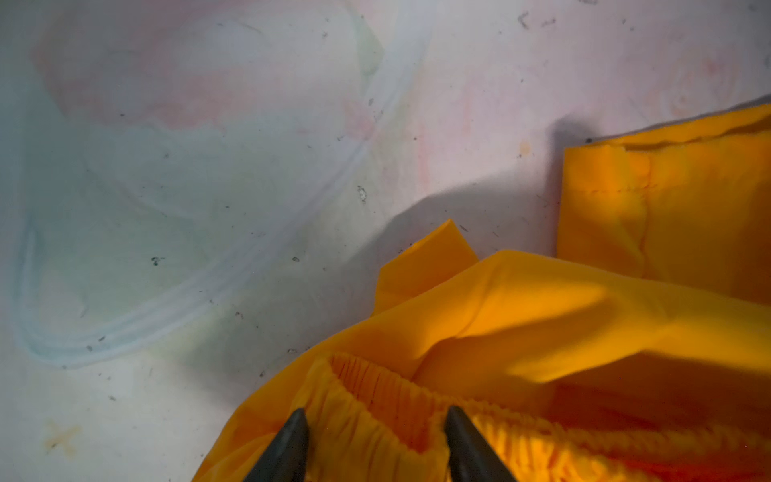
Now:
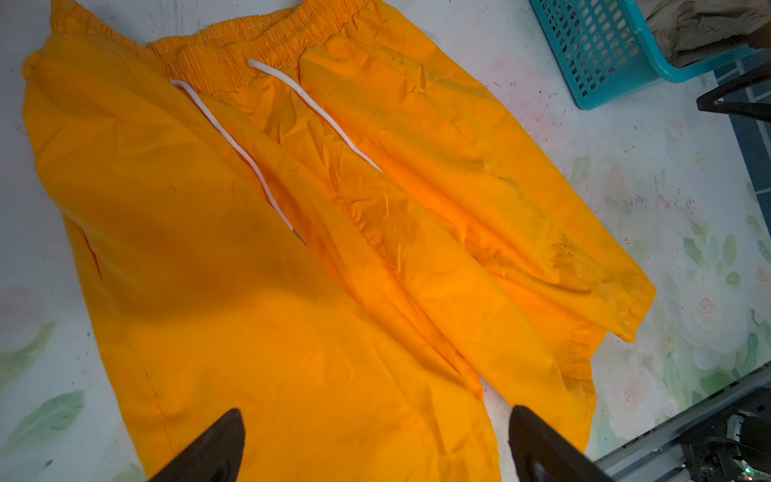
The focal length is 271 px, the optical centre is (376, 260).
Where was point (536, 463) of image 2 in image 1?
on the gripper
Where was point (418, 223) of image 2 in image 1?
out of view
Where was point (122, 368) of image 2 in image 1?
out of view
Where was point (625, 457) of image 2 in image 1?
out of view
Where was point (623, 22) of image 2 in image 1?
out of view
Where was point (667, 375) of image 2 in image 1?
out of view
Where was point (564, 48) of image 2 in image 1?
out of view
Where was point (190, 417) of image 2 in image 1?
out of view
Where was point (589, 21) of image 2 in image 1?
out of view
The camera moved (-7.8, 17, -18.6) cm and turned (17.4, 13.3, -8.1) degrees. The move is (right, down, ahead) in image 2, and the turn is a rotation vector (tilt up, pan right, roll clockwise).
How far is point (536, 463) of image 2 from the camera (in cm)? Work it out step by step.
Match in image 1: it moves with the camera, so can't triangulate
Depth by eye ≈ 7.6 cm
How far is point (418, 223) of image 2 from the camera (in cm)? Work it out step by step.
Match in image 1: out of view, so can't triangulate
Depth by eye ≈ 25.2 cm
